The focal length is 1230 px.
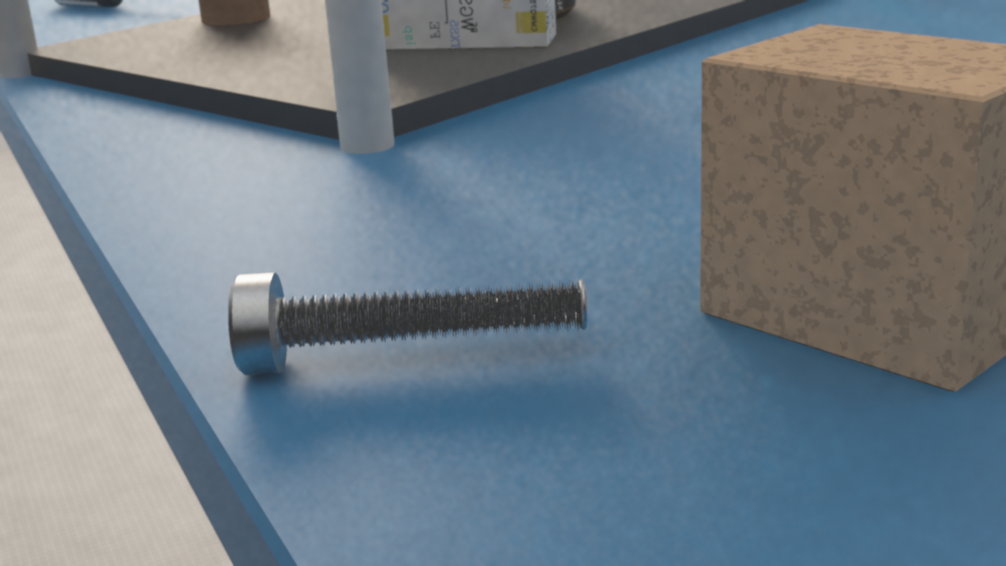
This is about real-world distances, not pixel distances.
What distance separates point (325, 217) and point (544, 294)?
0.12m

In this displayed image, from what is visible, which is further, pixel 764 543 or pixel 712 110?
pixel 712 110

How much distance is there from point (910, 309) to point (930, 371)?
14 millimetres

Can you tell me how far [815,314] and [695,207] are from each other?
0.336ft

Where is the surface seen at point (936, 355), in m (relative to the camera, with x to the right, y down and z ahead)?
(0.089, 0.015, 0.254)

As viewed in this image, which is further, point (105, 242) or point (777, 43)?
point (105, 242)

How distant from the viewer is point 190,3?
2.591ft

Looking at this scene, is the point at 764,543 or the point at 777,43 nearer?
the point at 764,543

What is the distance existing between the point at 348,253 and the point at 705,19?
1.043 feet

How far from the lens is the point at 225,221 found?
382mm

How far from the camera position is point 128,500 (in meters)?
1.45

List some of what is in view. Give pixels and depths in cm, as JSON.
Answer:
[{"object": "bolt", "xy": [376, 316], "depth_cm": 27.4}]

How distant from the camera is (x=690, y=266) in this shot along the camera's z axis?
1.071ft

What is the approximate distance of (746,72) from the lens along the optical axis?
0.875 feet

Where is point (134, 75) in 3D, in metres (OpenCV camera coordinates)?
(-0.163, -0.092, 0.544)

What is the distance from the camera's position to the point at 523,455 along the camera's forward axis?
9.47 inches

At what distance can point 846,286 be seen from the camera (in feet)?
0.87

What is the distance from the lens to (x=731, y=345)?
11.07 inches
